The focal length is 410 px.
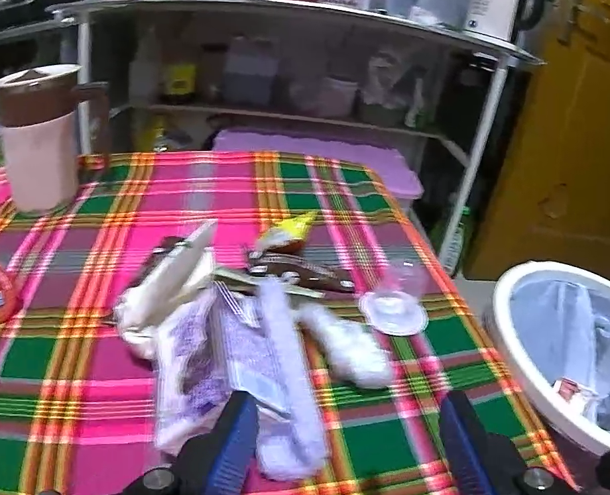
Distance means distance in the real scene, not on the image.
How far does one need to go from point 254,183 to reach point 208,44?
0.897 meters

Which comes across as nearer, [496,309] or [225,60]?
[496,309]

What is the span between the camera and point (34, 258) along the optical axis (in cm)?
28.8

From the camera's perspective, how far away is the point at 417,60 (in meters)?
1.201

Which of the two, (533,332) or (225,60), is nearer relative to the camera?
(533,332)

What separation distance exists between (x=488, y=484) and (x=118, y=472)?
17.1cm

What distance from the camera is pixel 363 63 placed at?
4.113 ft

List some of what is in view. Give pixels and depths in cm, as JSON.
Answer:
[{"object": "plaid tablecloth", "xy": [25, 391], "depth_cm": 18.7}]

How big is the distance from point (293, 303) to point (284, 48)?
1169mm

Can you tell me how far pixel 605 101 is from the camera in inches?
36.16

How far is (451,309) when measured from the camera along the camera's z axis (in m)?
0.294

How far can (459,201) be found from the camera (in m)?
1.041

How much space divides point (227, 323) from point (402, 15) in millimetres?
1098

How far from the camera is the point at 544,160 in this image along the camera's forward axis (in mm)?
1022

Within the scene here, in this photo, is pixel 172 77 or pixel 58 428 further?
pixel 172 77

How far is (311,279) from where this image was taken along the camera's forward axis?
296 mm

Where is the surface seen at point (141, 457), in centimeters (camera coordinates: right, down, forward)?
(-8.4, 10.0, 17.0)

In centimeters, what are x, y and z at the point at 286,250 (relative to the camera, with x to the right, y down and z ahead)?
(-1.3, 0.2, 29.3)
